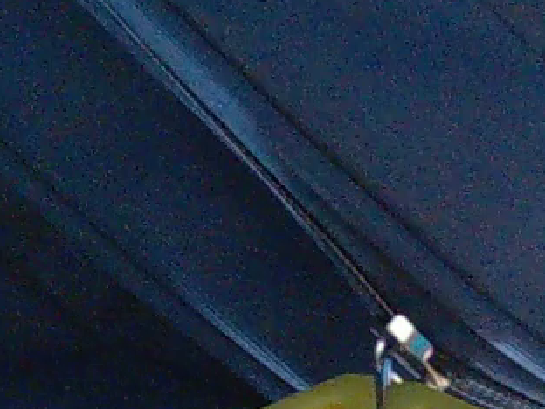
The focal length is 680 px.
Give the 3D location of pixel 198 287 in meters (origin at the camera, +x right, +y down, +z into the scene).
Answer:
(-0.010, 0.011, 0.098)

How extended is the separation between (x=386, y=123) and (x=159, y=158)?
0.032 m

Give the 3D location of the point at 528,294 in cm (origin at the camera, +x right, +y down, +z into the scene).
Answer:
(3.6, 1.3, 9.3)

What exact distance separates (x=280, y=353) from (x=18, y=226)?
41 mm

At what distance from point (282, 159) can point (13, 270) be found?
4.2 centimetres

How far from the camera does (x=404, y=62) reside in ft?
0.295

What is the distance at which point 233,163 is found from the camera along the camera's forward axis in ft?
0.322

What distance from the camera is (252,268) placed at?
9.8cm

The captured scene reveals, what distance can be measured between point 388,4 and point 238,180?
32mm

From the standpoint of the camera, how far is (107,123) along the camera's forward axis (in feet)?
0.315

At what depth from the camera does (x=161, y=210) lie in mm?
97

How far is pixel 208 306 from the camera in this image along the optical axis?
0.324ft

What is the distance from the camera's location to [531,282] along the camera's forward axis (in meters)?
0.094

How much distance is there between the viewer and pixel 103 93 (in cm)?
9.6

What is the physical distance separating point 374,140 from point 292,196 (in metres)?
0.013

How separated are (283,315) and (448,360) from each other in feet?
0.079

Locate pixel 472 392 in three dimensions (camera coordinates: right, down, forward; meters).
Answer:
(0.029, 0.027, 0.097)

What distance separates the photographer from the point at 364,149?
8.9 cm
